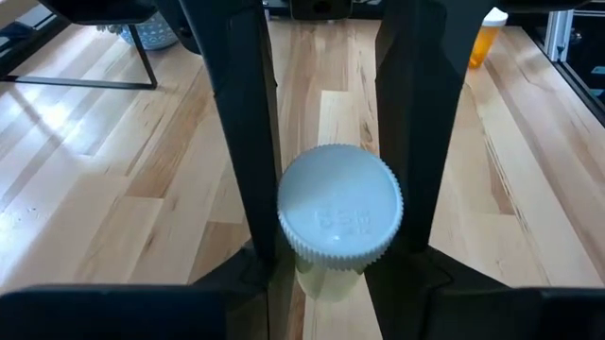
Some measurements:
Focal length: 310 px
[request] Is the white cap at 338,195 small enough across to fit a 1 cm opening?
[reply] No.
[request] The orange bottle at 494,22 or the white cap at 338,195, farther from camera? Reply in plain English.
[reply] Given the orange bottle at 494,22 and the white cap at 338,195, the farther one from the lens is the orange bottle.
